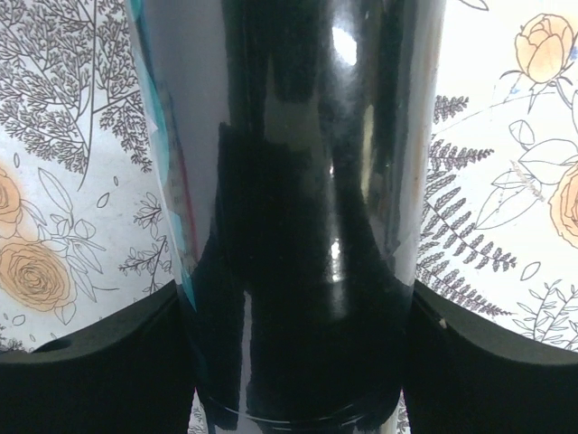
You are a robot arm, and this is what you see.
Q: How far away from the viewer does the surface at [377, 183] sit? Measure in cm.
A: 7.8 cm
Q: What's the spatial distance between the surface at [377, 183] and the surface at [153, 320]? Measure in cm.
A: 6.0 cm
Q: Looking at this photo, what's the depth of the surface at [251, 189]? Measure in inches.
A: 2.9 in
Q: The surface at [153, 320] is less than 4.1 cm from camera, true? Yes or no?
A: no
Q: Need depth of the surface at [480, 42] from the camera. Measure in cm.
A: 11.4 cm
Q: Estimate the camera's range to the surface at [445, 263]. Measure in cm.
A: 14.5 cm
